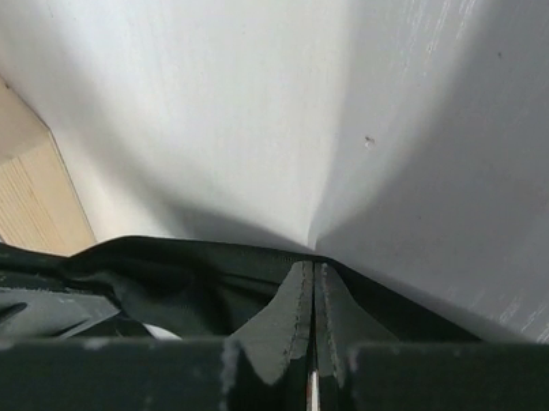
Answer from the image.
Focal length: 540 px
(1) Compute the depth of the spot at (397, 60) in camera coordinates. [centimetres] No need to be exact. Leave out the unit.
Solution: 9
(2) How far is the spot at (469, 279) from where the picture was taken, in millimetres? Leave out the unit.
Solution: 106
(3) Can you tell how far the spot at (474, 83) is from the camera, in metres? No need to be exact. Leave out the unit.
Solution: 0.08
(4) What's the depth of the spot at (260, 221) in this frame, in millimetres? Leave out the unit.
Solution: 170
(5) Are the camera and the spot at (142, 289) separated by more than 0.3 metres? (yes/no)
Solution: no
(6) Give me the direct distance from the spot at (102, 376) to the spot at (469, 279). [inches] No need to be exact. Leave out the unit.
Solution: 4
